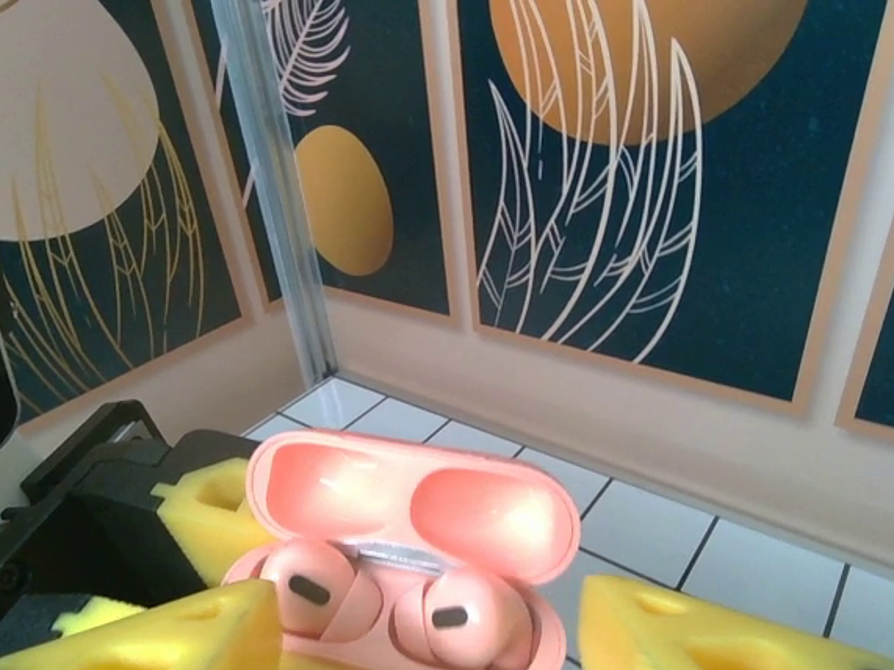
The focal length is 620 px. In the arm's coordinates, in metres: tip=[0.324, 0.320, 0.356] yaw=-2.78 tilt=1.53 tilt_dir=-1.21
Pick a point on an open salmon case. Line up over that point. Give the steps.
Open salmon case: at (415, 540)
Going straight down, the gripper lands at: (433, 635)
Gap right in the image ≈ -0.002 m
Gap up in the image ≈ 0.019 m
Image right, in the arm's axes = (cos(yaw), sin(yaw)) = (cos(-2.78), sin(-2.78)) = (-0.935, -0.354)
Image up, in the arm's axes = (-sin(yaw), cos(yaw)) = (0.354, -0.935)
Move = gap right × image right + gap up × image up = -0.002 × (-0.935, -0.354) + 0.019 × (0.354, -0.935) = (0.009, -0.017) m
Goal = tip + move = (0.324, 0.320) + (0.009, -0.017) = (0.333, 0.303) m
Length of the move = √(0.009² + (-0.017)²) = 0.019 m
Already lined up (within 0.02 m)? 0.019 < 0.02, so yes
